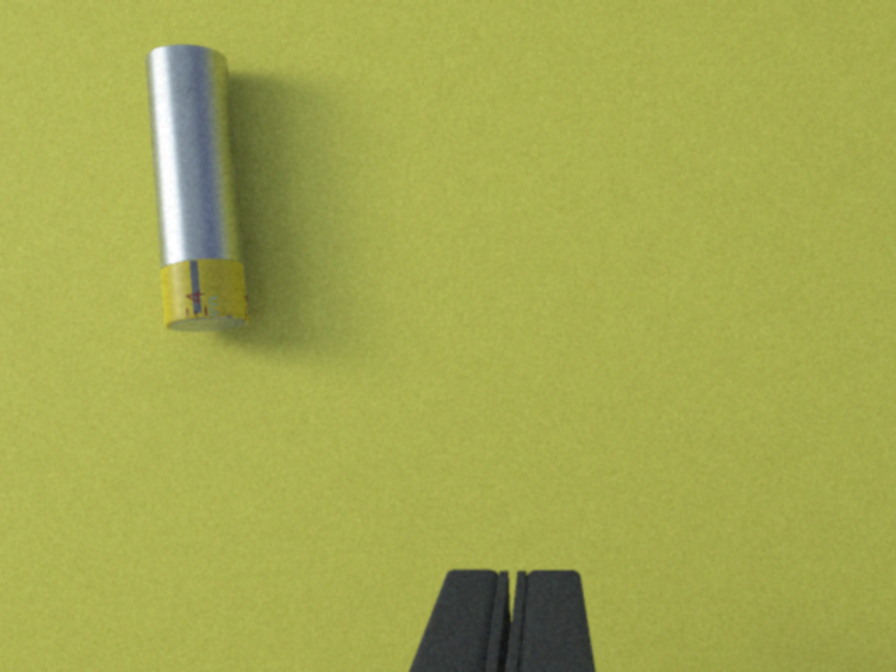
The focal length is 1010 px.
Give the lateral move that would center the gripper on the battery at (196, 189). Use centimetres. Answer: Estimate: 6.0 centimetres left.
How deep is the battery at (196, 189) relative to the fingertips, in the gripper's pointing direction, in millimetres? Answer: Approximately 69 millimetres.
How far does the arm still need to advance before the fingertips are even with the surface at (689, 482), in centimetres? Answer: Looks like 4.7 centimetres.
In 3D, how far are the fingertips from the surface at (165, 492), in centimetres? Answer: Something like 8.9 centimetres.
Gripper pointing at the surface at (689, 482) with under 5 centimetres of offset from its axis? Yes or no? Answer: yes
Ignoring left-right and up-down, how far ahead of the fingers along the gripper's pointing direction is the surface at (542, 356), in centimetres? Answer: Roughly 6.1 centimetres ahead of the tips.
